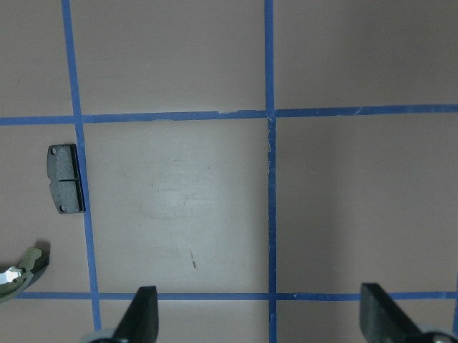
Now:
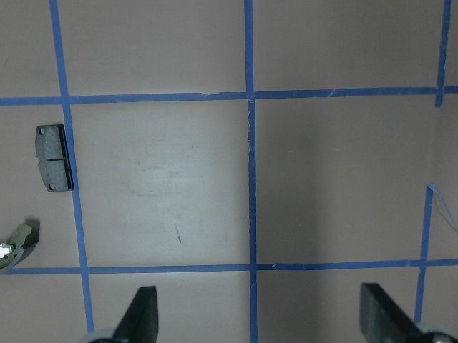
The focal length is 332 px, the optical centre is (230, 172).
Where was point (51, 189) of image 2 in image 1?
[62, 211]
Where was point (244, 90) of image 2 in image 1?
[264, 108]
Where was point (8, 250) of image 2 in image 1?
[18, 274]
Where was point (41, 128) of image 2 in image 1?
[53, 148]
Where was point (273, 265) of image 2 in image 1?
[295, 294]
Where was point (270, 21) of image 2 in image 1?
[291, 36]
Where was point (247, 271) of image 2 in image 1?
[267, 301]
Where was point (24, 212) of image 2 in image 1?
[34, 235]
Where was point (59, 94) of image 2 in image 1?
[71, 113]
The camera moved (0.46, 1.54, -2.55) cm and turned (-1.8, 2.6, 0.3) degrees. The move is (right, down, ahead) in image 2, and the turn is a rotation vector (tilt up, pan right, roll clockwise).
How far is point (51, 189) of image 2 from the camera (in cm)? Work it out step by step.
In image 1: (62, 211)
Lens distortion: small
With the camera's turn undone = (62, 211) rotated by (1.8, -2.6, -0.3) degrees = (43, 202)
Disparity in y = 202 − 189 = 13 px
Pixels from centre = 202 − 172 = 30 px
Depth = (focal length × move down − pixels from centre × move ahead) / disparity = (332 × 1.54 − 30 × (-2.55)) / 13 = (511.28 − (-76.5)) / 13 = 587.78 / 13 = 45.2 cm
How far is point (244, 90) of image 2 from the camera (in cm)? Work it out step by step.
In image 1: (264, 108)
Lens distortion: small
With the camera's turn undone = (264, 108) rotated by (1.8, -2.6, -0.3) degrees = (249, 97)
Disparity in y = 97 − 90 = 7 px, too small to triangulate
Estimated depth ≈ 42.6 cm
